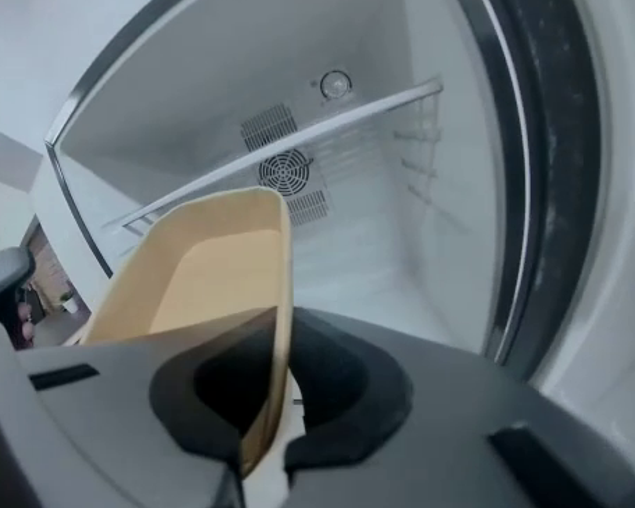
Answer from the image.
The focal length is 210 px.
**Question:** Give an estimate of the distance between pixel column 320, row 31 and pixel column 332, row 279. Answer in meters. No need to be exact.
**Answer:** I'd say 0.40 meters.

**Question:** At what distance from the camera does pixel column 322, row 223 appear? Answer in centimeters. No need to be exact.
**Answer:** I'd say 37 centimeters.

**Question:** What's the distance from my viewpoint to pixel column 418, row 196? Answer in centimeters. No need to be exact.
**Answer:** 27 centimeters.

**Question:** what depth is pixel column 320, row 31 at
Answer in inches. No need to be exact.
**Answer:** I'd estimate 6 inches.

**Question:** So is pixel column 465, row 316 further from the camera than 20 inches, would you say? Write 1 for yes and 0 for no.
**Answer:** 0

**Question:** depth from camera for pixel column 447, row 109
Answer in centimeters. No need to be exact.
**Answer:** Around 12 centimeters.

